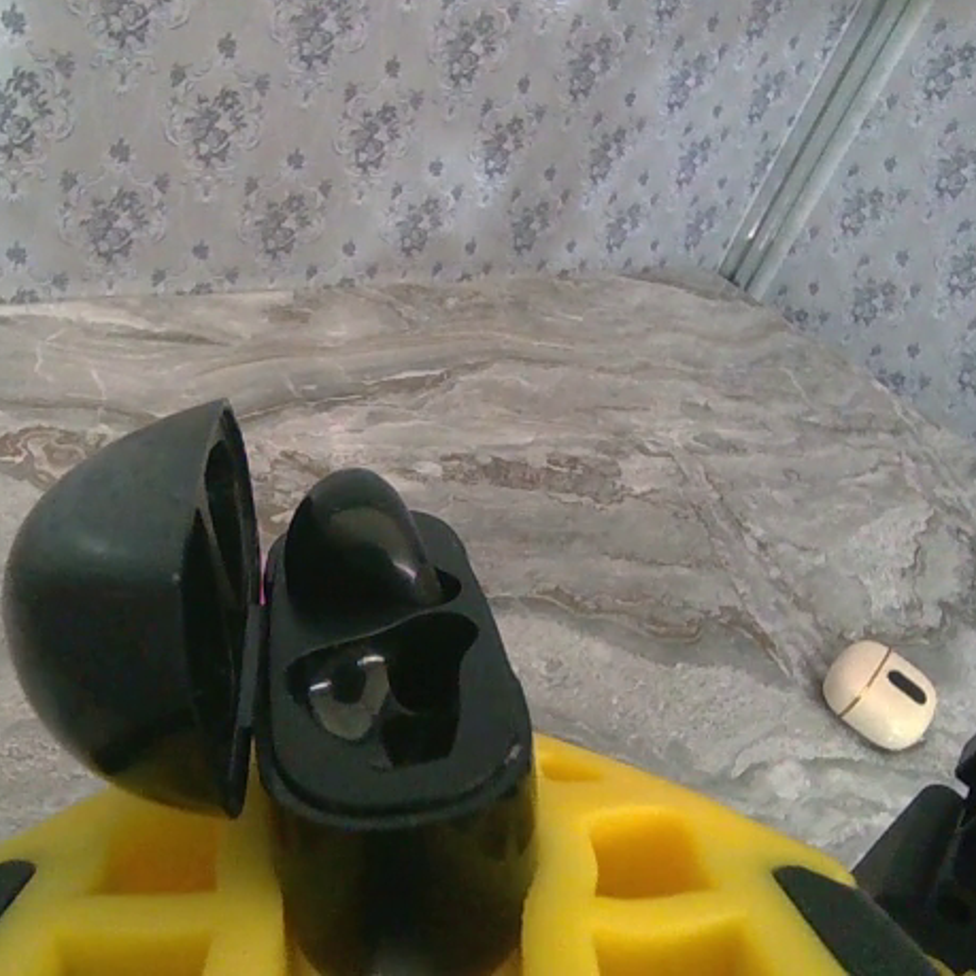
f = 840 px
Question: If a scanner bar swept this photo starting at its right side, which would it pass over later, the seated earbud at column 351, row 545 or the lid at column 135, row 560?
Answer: The lid

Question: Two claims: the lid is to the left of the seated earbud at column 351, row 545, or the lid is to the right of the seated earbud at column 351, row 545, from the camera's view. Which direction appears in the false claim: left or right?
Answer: Right

